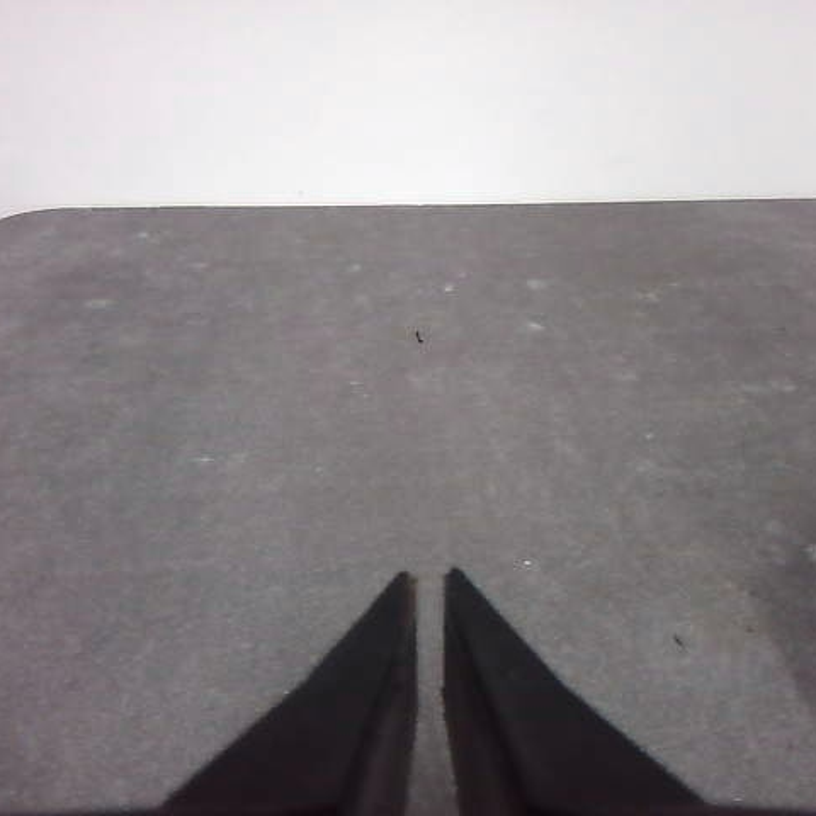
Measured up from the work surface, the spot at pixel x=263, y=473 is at 0 mm.
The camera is 215 mm above the work surface.
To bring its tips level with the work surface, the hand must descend 125 mm.
